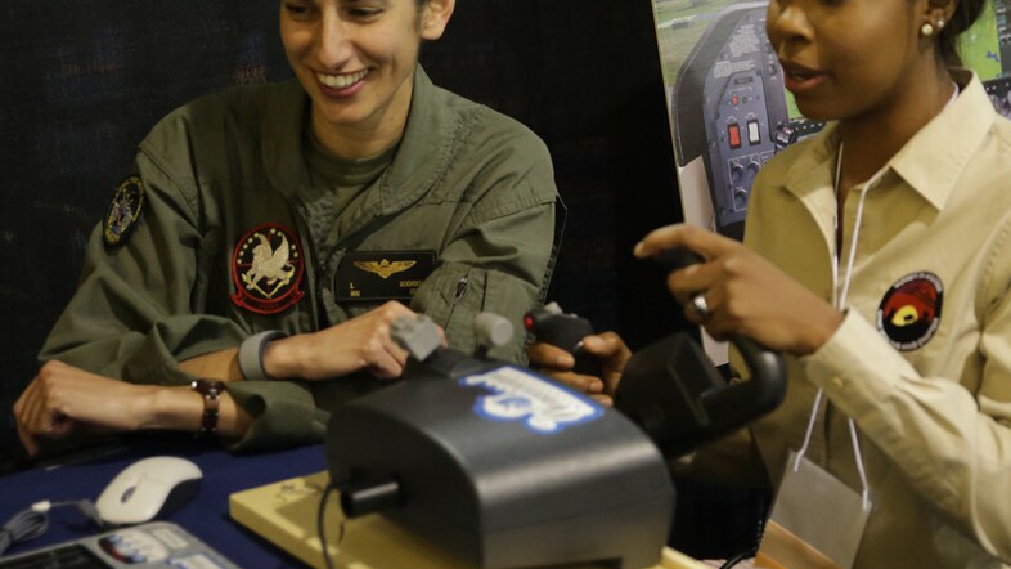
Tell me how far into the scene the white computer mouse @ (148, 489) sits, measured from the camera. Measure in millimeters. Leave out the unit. 1766
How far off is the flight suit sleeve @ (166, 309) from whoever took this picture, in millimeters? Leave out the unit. 2162
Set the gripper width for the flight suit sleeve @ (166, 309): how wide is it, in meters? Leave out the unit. 0.163
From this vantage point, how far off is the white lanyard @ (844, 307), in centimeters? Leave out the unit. 183.9
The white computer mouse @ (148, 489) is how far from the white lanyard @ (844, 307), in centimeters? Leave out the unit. 56.4
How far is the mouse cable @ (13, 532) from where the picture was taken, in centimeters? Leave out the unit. 173.4
